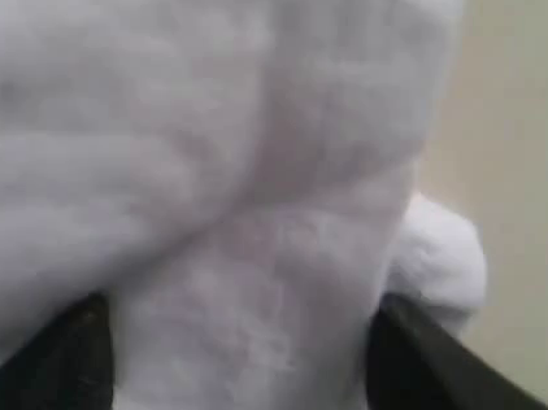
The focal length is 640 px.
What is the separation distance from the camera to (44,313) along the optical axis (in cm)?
11.1

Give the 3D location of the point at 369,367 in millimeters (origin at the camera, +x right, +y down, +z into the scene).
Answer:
(17, 29, 118)

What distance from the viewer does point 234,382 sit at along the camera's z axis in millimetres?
124

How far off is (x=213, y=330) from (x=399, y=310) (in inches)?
1.38

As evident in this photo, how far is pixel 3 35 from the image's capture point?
0.319 feet

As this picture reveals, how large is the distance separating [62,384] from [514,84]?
10.1cm

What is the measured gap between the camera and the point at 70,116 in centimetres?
10.4

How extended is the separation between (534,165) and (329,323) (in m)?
0.055

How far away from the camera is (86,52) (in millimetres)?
102

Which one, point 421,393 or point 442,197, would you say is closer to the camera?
point 421,393

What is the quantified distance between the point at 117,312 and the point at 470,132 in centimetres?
7.8

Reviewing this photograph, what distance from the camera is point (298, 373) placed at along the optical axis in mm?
125

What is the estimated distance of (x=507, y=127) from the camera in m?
0.134

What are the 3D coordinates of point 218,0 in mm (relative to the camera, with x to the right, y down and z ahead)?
(-9, -35, 107)

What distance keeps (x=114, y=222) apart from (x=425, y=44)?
2.54 inches

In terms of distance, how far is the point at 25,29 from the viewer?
0.322 feet

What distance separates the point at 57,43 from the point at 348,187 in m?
0.057

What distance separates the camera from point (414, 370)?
9.6 centimetres

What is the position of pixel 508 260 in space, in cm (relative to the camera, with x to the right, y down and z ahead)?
(5.0, 1.2, 14.2)
